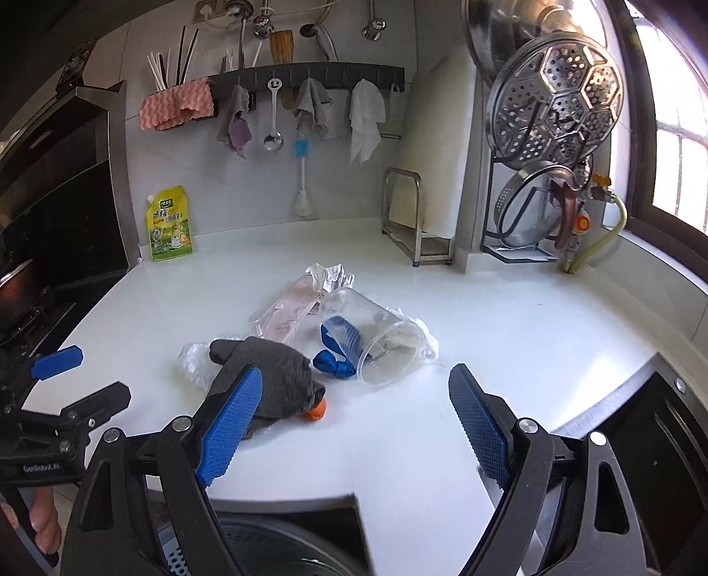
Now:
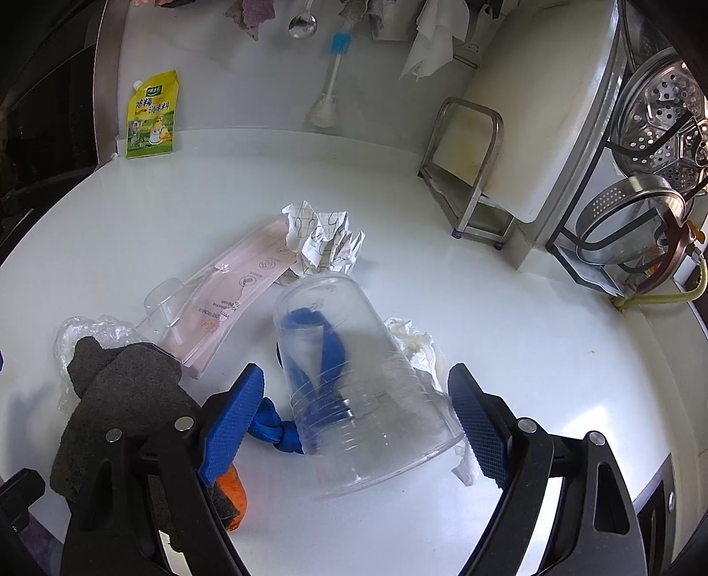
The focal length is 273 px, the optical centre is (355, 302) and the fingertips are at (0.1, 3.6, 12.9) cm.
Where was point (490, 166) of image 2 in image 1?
[422, 209]
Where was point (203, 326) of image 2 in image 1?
[281, 332]
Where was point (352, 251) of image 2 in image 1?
[349, 284]
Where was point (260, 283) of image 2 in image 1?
[304, 309]
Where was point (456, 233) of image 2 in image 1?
[415, 263]
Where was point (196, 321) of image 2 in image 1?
[274, 333]
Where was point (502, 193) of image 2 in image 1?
[432, 224]
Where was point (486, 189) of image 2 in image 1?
[424, 226]
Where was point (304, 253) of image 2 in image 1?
[325, 288]
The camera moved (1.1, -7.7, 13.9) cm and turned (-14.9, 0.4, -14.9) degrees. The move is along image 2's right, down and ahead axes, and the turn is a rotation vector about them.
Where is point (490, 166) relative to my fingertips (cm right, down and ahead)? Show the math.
In image 1: (422, 209)
Lens distortion: too large to triangulate
Estimated depth ≈ 24.8 cm
Right of the camera ≈ 14.9 cm
Down from the camera ≈ -15.0 cm
From the fingertips = (right, down, depth) - fingertips = (14.9, -15.0, 24.8) - (0.1, 3.6, 12.9) = (14.8, -18.6, 11.9) cm
Would closing now pinch that exact spot? no
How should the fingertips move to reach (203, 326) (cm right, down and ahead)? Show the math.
In image 1: (281, 332)
Lens distortion: significant, but it mostly cancels in the depth
Without the rotation = (281, 332) rotated by (14.9, -0.4, 14.9) degrees = (282, 241)
Parallax in y = 241 - 326 = -85 px
Pixels from centre = 241 - 302 = -61 px
Depth = (focal length * move down - pixels from centre * move ahead) / parallax = (273 * (-7.7) - (-61) * 13.9) / (-85) = (-2102.1 - (-847.9)) / (-85) = -1254.2 / (-85) = 14.8 cm
Right of the camera ≈ -9.4 cm
Down from the camera ≈ 1.5 cm
From the fingertips = (right, down, depth) - fingertips = (-9.4, 1.5, 14.8) - (0.1, 3.6, 12.9) = (-9.5, -2.1, 1.9) cm
Would closing now pinch that exact spot? no
